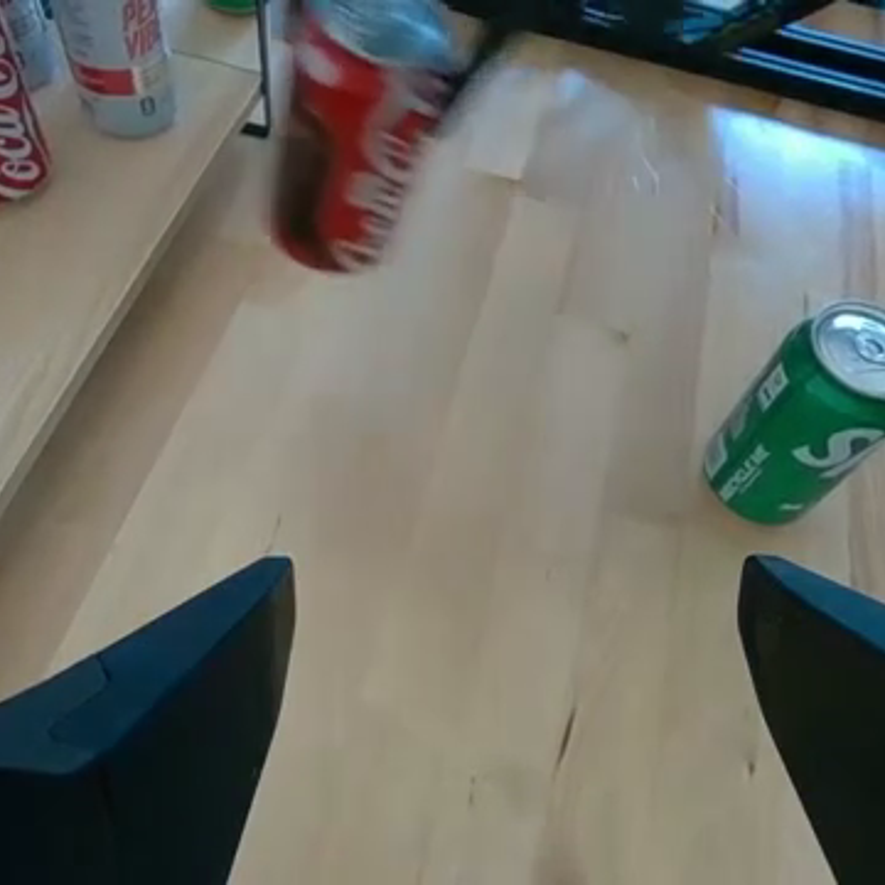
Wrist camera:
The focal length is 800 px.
<question>If the green can located at (834,394) is the target, which direction of camera turn would worsen the aim, left or right?</question>
<answer>Left.</answer>
<question>Using clock directions with 12 straight ahead, is the green can located at (834,394) nearer 3 o'clock or 9 o'clock for someone behind the camera facing the same way?</question>
<answer>3 o'clock.</answer>
